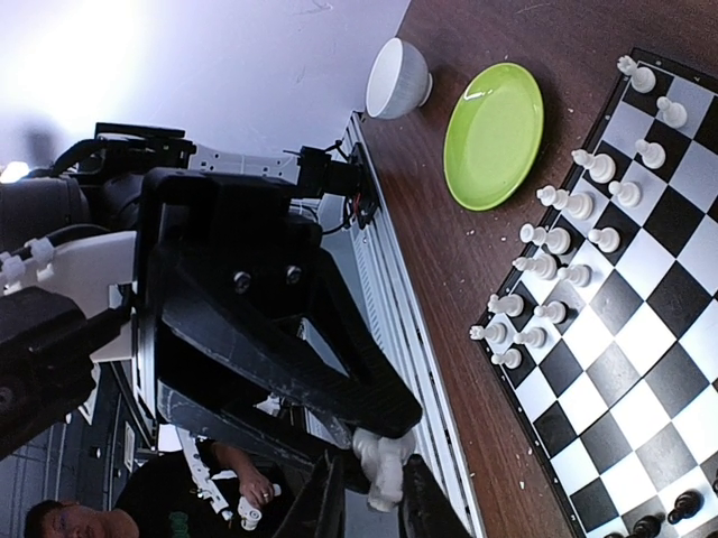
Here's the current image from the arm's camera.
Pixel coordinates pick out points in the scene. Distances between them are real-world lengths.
Between the spot at (523,519) and the spot at (674,207), what's the distance?
Answer:
Close to 26.5 cm.
Who is nearer to the camera, the spot at (246,114) or the spot at (60,197)?
Answer:
Looks like the spot at (60,197).
Is the spot at (674,207) nearer to the camera than the spot at (57,401), or the other way round?
Answer:
The spot at (57,401) is nearer.
How far is the spot at (523,519) from me, looking through this camera?
Answer:
I'd say 25.2 cm.
So how far away from us is the spot at (598,433) in this picture?
Answer:
The camera is 19.6 cm from the spot at (598,433).
Camera-to-spot at (628,205) range?
Answer:
Maybe 19.5 cm.
How far is the spot at (60,197) to the spot at (628,205)?
Answer:
Roughly 30.9 cm.
